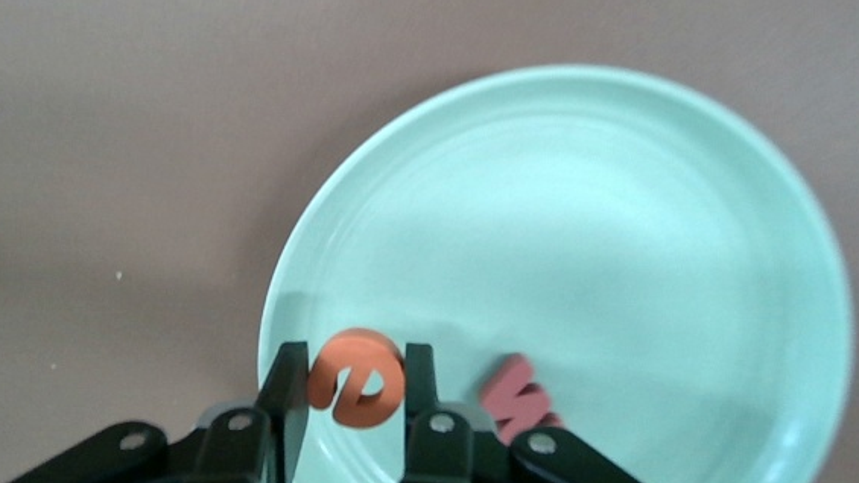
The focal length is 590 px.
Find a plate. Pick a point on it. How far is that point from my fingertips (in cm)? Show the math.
Where the fingertips would meet: at (358, 380), depth ~ 16.4 cm
Plate: at (592, 220), depth ~ 20.9 cm
Ahead = object depth - fingertip depth = 20.9 - 16.4 = 4.5 cm
Right of the fingertips ~ 8.0 cm
Down from the fingertips ~ -4.0 cm
Distance = sqrt(ahead**2 + right**2 + down**2) = sqrt(4.5**2 + 8.0**2 + (-4.0)**2) = 10.0 cm
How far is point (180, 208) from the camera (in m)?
0.21
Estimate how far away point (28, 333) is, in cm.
21.6
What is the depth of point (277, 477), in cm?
12.3
